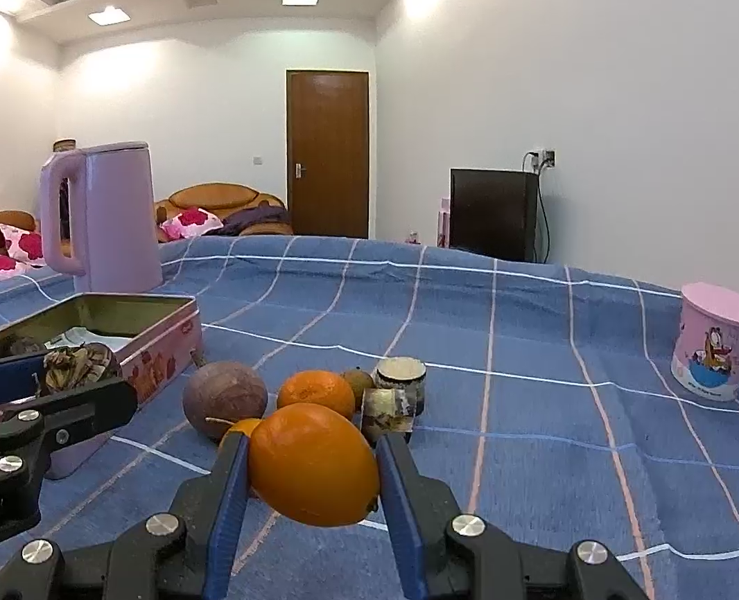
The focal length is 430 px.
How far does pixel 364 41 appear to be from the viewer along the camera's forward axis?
4.147 m

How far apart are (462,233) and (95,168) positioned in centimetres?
193.9

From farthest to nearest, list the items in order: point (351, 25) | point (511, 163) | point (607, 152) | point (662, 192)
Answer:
point (351, 25), point (511, 163), point (607, 152), point (662, 192)

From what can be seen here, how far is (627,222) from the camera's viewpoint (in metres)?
1.227

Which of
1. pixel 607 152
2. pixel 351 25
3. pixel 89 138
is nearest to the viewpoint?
pixel 607 152

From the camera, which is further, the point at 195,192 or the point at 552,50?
the point at 195,192

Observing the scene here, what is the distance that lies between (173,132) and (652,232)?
14.115 feet

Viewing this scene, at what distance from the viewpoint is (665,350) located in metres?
0.383

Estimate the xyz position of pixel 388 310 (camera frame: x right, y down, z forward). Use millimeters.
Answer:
(21, 12, 470)

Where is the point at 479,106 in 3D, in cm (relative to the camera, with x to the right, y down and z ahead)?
(64.8, -109.7, 219.3)

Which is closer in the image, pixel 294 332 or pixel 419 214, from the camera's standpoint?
pixel 294 332

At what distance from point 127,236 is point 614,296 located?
61.5cm

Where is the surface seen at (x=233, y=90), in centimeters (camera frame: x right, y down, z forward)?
(-135.5, -224.7, 394.8)

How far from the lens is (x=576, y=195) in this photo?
1.496 meters

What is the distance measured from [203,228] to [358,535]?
3.588 metres

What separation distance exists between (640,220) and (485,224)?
2.829ft

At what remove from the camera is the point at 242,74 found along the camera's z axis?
393.1 centimetres

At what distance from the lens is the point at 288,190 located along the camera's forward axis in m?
4.395

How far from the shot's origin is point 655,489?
189 mm

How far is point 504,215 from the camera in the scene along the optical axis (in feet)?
5.867

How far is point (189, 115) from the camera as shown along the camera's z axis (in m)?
3.890

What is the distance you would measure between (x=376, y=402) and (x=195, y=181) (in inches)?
174.71

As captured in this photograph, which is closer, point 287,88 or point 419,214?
point 419,214
